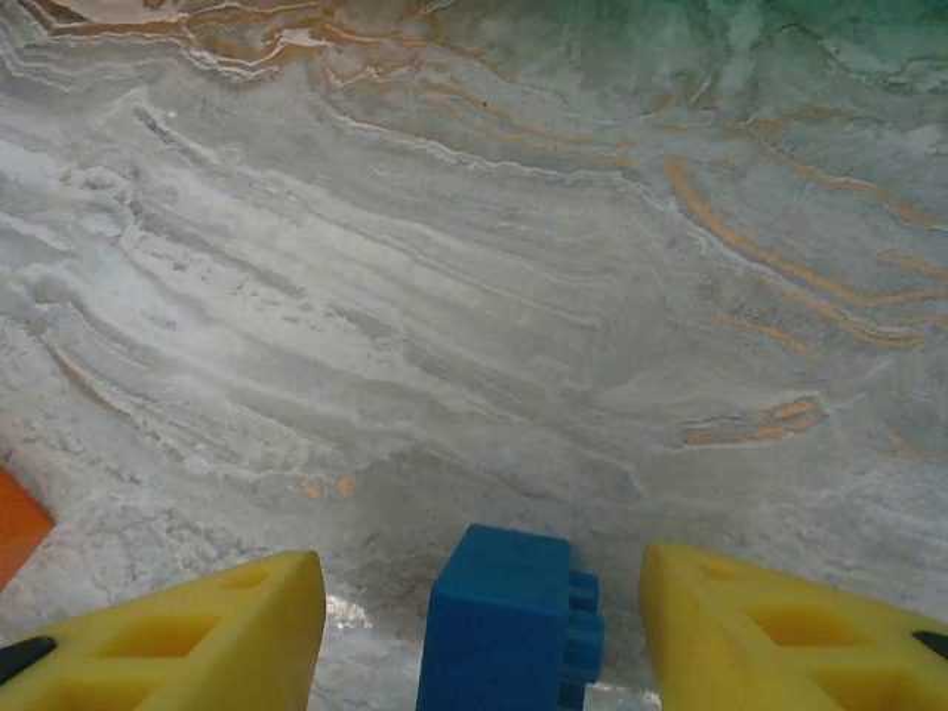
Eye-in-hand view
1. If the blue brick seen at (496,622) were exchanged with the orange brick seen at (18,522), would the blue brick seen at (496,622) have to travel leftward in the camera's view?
yes
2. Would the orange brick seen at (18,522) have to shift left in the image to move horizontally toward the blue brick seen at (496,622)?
no
